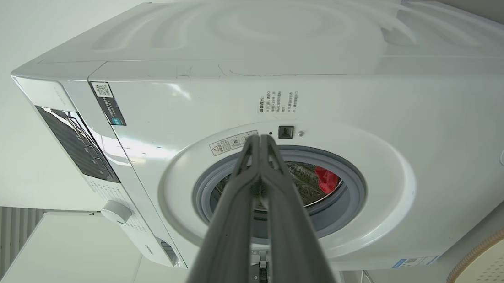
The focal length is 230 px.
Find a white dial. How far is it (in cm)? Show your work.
Position in the image: (117, 212)
Edges: (104, 205), (128, 219)
Span in the image = √((128 - 104)² + (219 - 205)²) = 28 px
Physical span ≈ 5.3 cm
Depth = focal length × physical span / span in the image = 230 × 5.3 / 28 = 43.5 cm
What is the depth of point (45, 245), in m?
1.194
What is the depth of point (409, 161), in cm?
34.2
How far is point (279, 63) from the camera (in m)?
0.282
